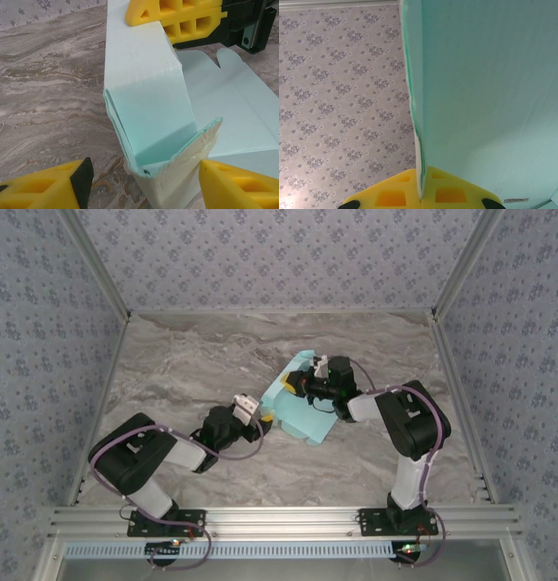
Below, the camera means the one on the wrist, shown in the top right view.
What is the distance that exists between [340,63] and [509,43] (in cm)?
65.8

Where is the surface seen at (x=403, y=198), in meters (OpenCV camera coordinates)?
(-0.005, 0.034, 0.071)

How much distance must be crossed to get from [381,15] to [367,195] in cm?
71.7

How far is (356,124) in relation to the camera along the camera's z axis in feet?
2.21

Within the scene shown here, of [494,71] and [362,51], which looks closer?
[494,71]

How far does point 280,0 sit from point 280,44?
13.6 cm

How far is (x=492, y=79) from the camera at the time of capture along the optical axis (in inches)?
3.75

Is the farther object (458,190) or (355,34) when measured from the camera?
(355,34)

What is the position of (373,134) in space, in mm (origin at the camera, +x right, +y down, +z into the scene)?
(-156, 103, 685)

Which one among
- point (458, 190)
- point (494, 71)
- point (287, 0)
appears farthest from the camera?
point (287, 0)

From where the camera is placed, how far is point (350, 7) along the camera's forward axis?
0.66 m

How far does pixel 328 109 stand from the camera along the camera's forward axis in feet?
2.15

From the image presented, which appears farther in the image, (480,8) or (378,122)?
(378,122)

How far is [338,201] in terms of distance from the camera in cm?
66.6

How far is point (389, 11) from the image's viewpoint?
2.262 feet

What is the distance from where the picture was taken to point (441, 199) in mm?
72

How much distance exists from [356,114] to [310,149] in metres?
0.19

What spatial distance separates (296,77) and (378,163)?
0.40m

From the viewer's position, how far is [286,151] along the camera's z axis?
63.2 centimetres

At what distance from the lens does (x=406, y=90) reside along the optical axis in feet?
2.31

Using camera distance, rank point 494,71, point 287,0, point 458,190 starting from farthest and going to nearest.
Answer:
point 287,0 → point 494,71 → point 458,190

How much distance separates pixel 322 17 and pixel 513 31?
2.348ft

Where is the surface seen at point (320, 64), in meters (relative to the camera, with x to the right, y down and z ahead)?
(-0.325, -0.134, 0.649)
